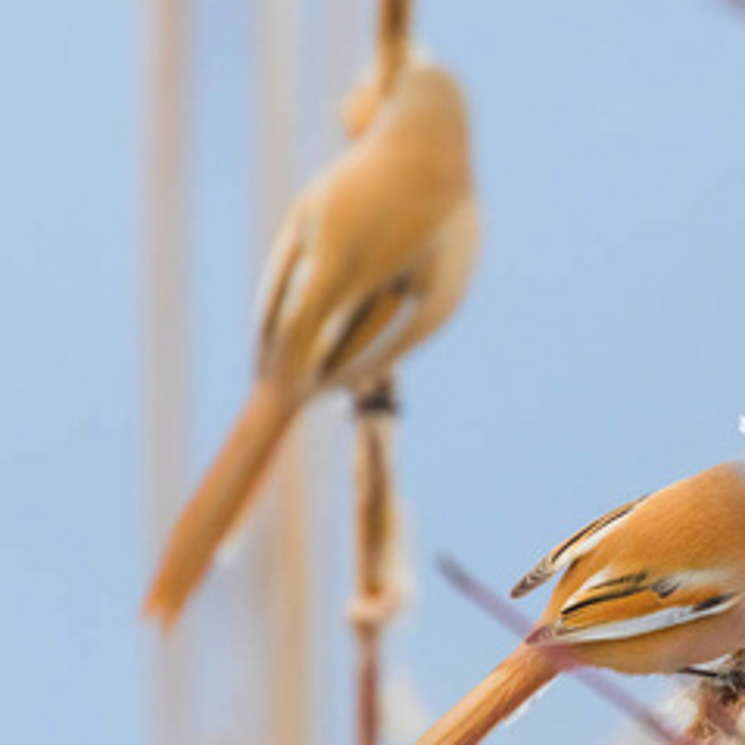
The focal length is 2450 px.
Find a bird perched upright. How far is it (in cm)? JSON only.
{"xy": [347, 291], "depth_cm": 56.7}
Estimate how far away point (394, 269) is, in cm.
56.1
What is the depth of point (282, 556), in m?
0.663
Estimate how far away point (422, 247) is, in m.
0.564
